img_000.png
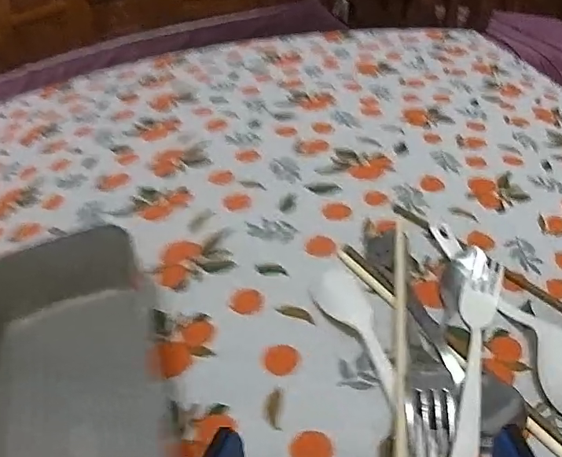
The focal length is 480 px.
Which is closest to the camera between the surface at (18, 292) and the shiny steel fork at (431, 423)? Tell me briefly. Should be the shiny steel fork at (431, 423).
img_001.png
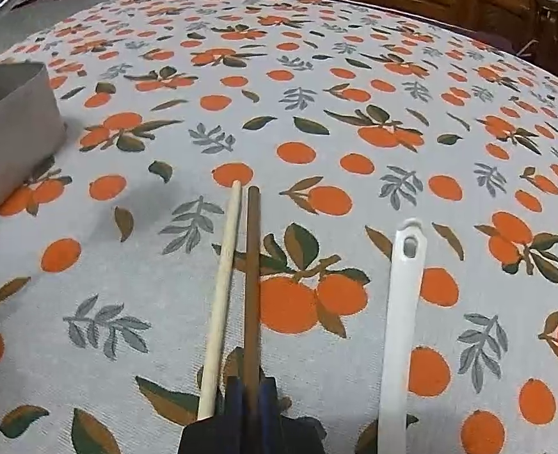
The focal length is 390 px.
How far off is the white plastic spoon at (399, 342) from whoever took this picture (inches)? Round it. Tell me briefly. 6 in or so.
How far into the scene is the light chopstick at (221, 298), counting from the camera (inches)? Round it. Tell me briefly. Depth: 6 in.
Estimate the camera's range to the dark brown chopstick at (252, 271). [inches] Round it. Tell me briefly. 6 in or so.
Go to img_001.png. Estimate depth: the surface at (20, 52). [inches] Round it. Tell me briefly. Close to 16 in.
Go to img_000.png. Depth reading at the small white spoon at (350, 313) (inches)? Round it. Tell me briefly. 11 in, roughly.
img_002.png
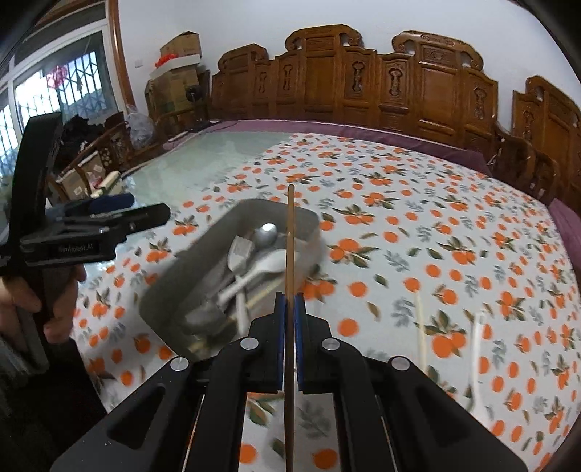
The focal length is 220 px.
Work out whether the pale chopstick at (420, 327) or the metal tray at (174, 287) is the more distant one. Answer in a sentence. It's the metal tray.
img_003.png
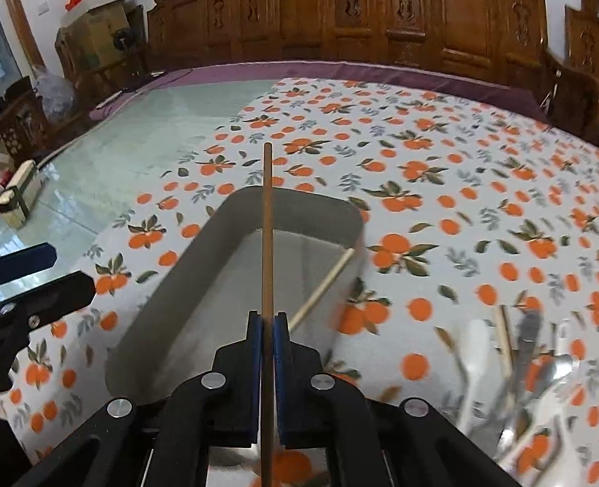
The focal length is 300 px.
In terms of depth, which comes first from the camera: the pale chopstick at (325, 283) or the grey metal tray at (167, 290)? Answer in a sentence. The grey metal tray is the nearer one.
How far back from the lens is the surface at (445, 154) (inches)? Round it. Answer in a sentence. It's about 14 in away.
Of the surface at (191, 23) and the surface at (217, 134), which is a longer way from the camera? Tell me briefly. The surface at (191, 23), I'd say.
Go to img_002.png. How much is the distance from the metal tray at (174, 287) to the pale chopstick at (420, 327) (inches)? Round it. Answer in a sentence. I'd say 11 in.
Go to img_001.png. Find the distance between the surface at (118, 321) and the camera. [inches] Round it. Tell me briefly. 6 in, roughly.
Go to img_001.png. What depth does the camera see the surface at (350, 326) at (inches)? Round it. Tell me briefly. Approximately 6 in.
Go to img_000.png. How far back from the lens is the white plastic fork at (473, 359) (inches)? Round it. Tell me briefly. Depth: 9 in.
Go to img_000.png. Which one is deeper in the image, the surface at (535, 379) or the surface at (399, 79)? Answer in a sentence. That's the surface at (399, 79).
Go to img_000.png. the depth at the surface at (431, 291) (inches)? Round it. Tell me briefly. 12 in.
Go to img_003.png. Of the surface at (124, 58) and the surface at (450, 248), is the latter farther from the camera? No
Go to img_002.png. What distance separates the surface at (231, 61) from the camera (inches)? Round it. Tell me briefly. 52 in, roughly.
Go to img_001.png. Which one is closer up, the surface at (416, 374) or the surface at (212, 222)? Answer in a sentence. The surface at (416, 374) is closer to the camera.
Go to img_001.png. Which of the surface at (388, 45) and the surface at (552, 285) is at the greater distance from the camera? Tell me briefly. Looks like the surface at (388, 45).
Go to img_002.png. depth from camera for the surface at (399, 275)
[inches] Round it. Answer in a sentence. Its depth is about 10 in.
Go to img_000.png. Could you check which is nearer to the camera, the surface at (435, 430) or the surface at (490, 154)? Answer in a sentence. That would be the surface at (435, 430).
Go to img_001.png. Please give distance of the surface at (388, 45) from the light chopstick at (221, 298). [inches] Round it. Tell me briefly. roughly 14 in
